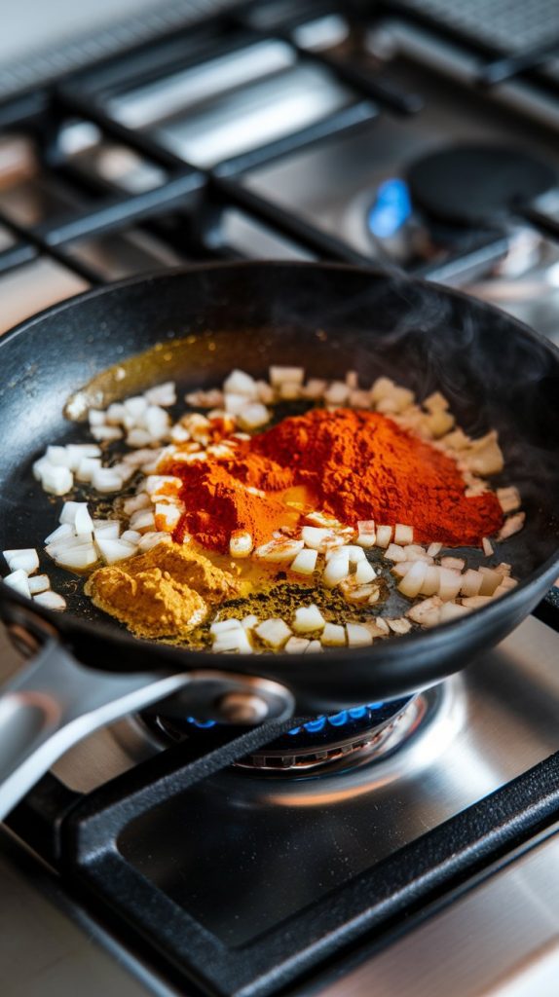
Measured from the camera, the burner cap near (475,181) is 0.923 m away.
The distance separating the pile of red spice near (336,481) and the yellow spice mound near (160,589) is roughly 0.096 m.
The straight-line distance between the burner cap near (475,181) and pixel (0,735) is 0.462 m.
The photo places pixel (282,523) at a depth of 0.703 m.
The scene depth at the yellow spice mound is 0.648 m.
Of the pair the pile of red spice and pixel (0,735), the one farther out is the pile of red spice.
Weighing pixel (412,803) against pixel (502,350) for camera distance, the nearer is pixel (412,803).
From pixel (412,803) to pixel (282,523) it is 0.120 m.
